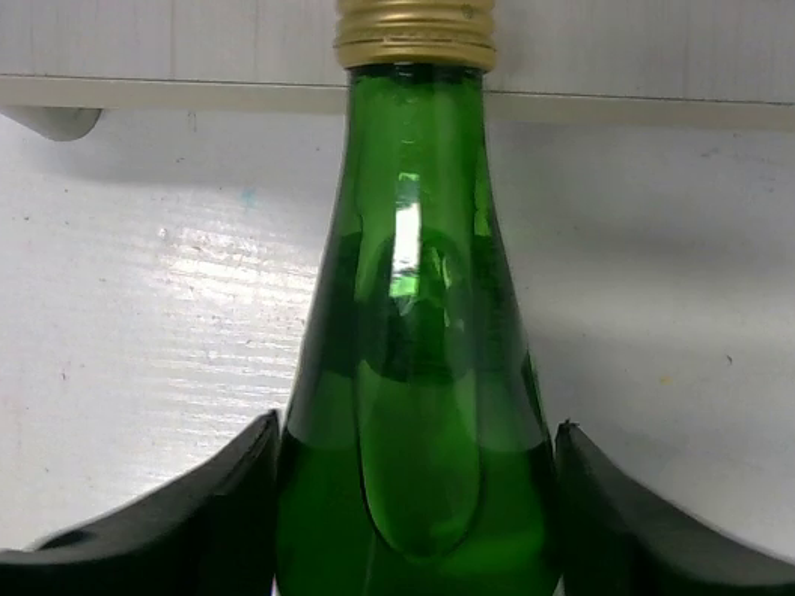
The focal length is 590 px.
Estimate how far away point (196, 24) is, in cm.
11.7
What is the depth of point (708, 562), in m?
0.066
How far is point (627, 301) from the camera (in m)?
0.187
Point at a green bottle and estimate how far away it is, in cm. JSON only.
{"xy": [417, 575], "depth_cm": 10.5}
